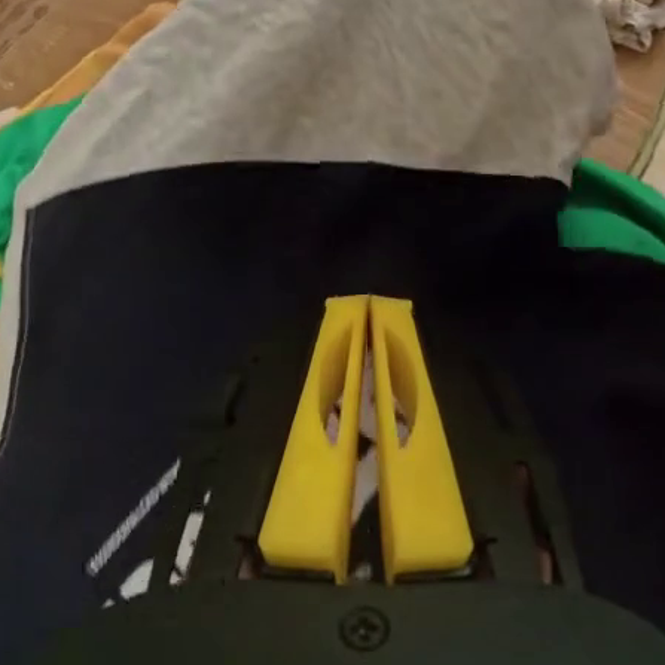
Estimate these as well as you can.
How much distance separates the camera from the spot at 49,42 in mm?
Around 563 millimeters

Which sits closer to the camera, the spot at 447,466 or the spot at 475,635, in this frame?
The spot at 475,635

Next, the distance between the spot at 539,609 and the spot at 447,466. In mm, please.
Around 32 millimeters

